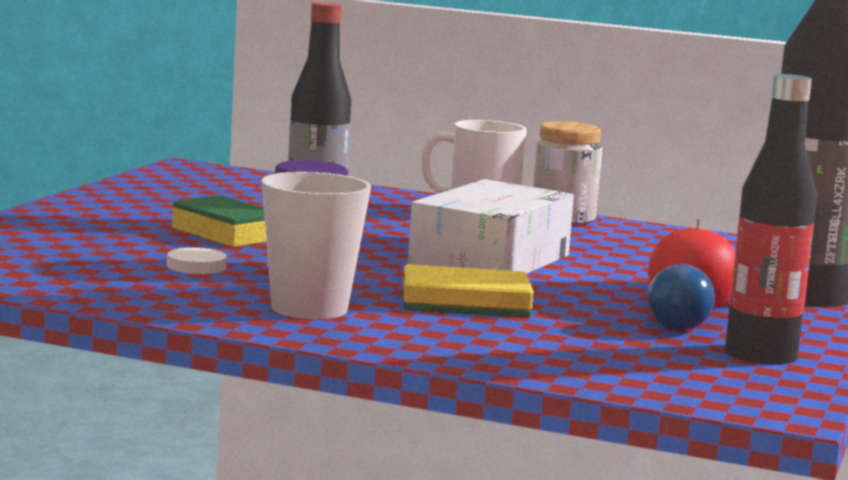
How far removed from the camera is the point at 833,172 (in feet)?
5.331

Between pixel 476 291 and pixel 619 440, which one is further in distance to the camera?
pixel 476 291

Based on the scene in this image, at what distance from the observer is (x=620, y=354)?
145.6cm

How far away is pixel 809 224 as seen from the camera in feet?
4.727

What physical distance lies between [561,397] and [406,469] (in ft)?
3.405

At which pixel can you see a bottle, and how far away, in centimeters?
(774, 235), 143.2 centimeters

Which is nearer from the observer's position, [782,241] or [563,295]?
[782,241]

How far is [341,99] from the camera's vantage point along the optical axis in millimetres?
1762

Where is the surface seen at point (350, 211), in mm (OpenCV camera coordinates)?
(-61, -23, 1478)

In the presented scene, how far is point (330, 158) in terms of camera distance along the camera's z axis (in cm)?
176.8

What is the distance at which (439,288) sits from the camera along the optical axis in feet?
5.052

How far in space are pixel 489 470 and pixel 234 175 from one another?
53.5cm

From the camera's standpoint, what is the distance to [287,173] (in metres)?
1.537

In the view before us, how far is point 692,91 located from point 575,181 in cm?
29.6

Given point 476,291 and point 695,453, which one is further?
point 476,291

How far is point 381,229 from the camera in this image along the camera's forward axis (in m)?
1.849

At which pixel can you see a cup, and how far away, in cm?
(313,240), 147.4 cm

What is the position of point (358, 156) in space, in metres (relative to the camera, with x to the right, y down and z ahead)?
(-0.084, -0.107, 2.290)

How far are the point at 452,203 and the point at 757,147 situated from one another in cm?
57.0
